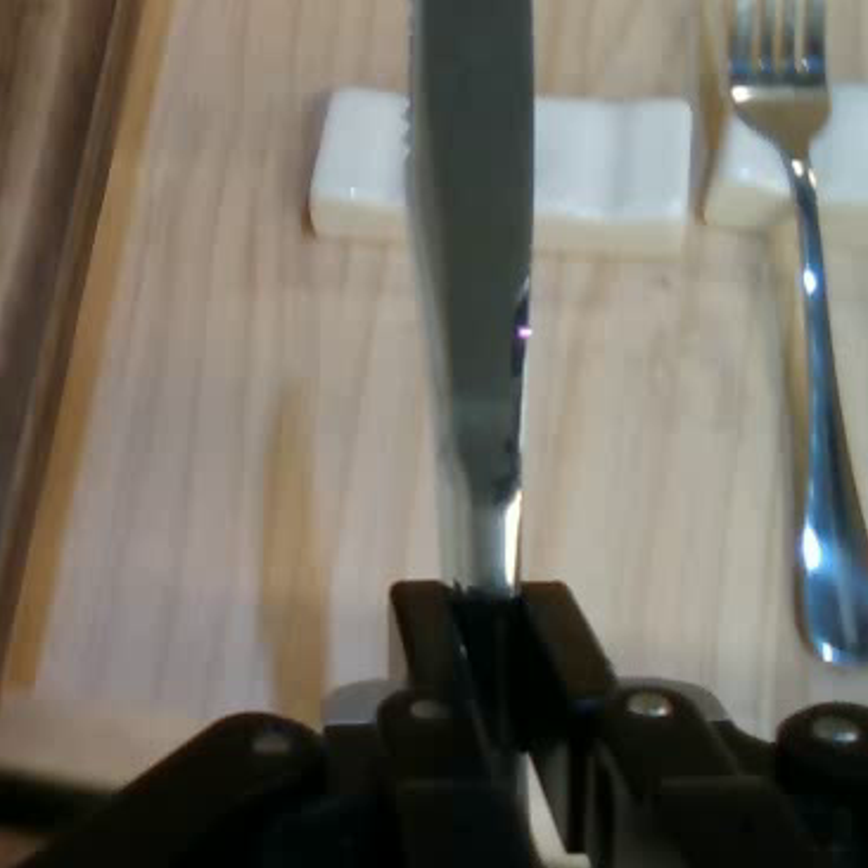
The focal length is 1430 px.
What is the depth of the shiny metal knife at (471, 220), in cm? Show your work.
True span ≈ 1.3 cm
Edges: (413, 220), (530, 220)
Span in pixels = 530 − 413 = 117 px
Distance = focal length × true span ÷ span in pixels = 1430 × 1.3 ÷ 117 = 15.9 cm
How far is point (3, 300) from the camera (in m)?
0.319
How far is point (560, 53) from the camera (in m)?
0.450
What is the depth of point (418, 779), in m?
0.119
